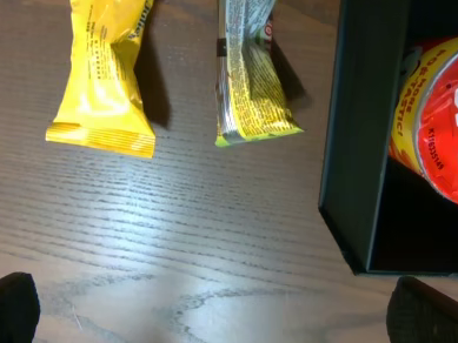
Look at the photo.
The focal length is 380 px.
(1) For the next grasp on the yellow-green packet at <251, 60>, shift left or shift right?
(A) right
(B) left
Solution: A
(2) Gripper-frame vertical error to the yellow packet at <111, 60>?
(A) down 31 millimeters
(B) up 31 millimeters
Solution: B
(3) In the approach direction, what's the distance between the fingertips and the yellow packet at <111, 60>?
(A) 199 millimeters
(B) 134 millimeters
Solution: B
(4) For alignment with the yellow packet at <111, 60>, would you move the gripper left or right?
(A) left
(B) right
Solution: A
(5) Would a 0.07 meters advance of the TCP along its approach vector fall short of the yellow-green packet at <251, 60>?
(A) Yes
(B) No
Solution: A
